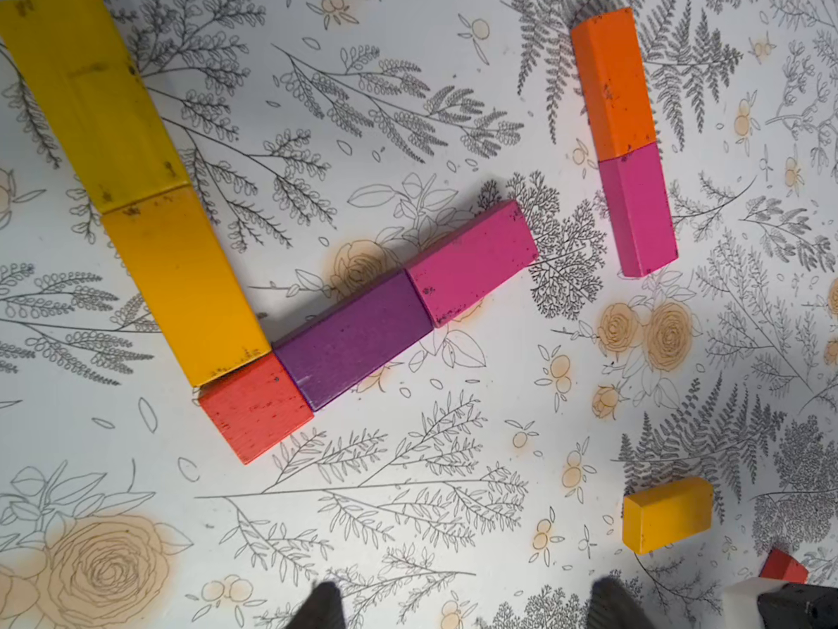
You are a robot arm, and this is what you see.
> What left-right and up-down translation of the end effector aligns it with the purple block at [376, 324], leaving depth alone?
1) left 3.4 cm, up 0.3 cm
2) right 3.4 cm, up 0.3 cm
1) left 3.4 cm, up 0.3 cm
> Is the red-orange block at [253, 403] or the magenta block at [488, 251] nearer my end effector?
1) the magenta block
2) the red-orange block
2) the red-orange block
> How far do I need to slide sideways to line up with the yellow block at [56, 27]?
1) left 12.1 cm
2) right 12.1 cm
1) left 12.1 cm
> How far must you still advance to be level with the yellow block at [56, 27]?
1) 17.3 cm
2) 28.9 cm
3) 10.3 cm
4) 6.2 cm
3) 10.3 cm
> Give the depth of the purple block at [376, 324] relative to the camera.
1) 38.4 cm
2) 75.7 cm
3) 19.5 cm
4) 9.9 cm
3) 19.5 cm
